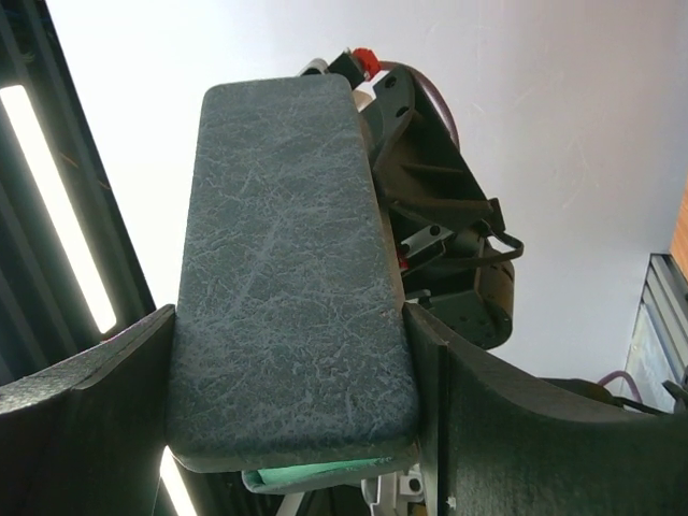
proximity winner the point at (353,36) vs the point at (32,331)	The point at (353,36).
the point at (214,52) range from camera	0.698 m.
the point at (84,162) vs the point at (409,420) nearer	The point at (409,420).
